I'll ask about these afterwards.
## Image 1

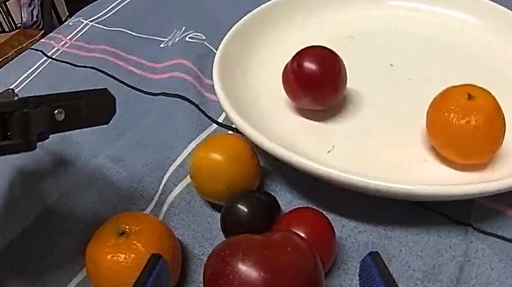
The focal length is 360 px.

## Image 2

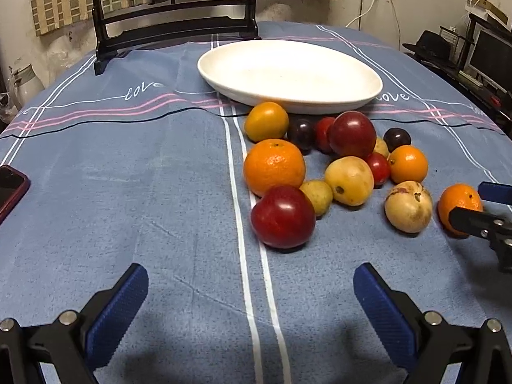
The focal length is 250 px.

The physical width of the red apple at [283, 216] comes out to 3.8 centimeters.
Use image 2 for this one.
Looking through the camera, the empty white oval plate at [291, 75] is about 34.1 centimeters away.
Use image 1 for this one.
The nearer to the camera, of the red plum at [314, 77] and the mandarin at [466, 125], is the mandarin.
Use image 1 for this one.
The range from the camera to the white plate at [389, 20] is 28.5 centimeters.
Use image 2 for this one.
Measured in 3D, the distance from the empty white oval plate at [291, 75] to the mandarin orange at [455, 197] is 27.6 centimeters.
